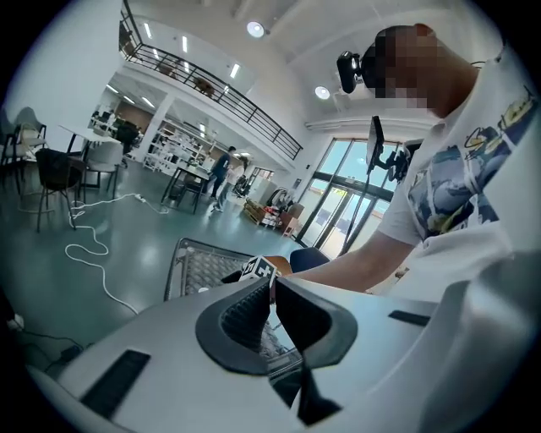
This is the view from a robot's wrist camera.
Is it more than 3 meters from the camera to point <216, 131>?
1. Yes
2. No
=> 1
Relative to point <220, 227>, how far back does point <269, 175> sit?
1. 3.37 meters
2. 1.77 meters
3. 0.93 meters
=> 1
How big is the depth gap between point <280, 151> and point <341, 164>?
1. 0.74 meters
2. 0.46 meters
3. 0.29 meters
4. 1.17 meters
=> 1
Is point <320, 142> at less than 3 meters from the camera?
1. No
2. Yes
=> 1
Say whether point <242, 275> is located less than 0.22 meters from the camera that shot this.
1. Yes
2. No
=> 2
